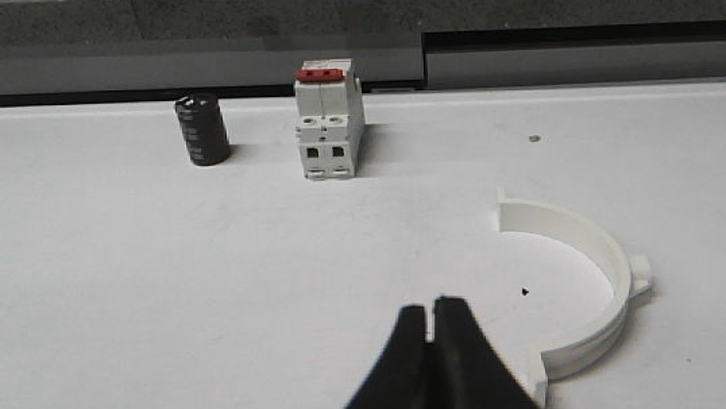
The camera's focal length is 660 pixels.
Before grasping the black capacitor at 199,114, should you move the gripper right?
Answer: No.
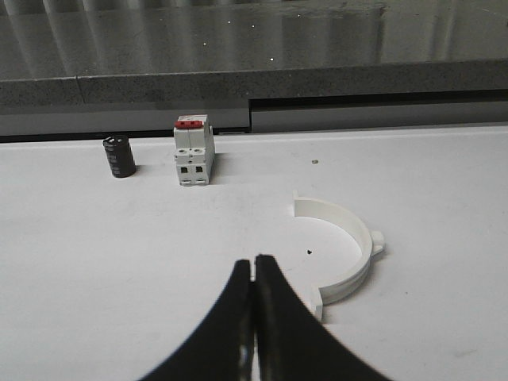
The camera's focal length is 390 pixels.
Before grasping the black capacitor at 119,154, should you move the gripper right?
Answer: No.
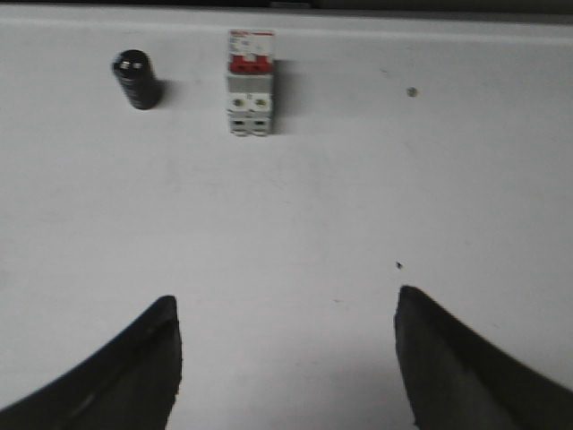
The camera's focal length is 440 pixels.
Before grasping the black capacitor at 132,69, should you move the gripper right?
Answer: No.
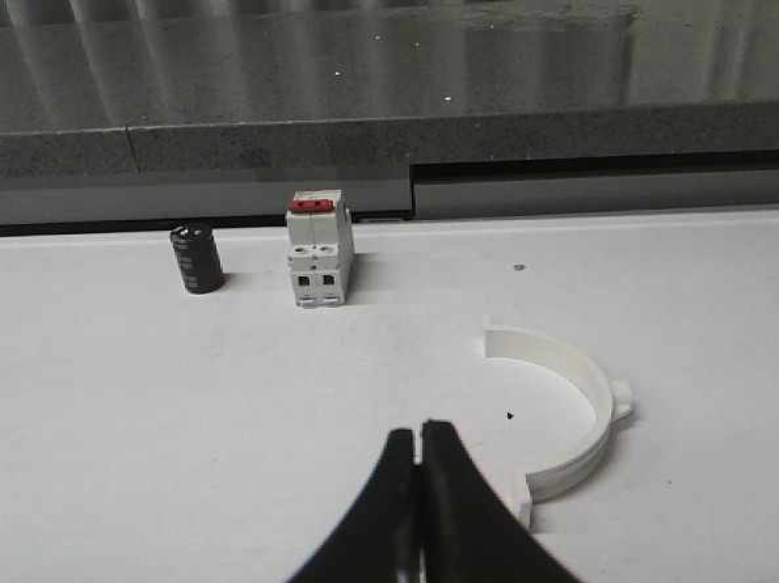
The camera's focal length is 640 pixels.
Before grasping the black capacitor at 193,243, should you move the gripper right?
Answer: No.
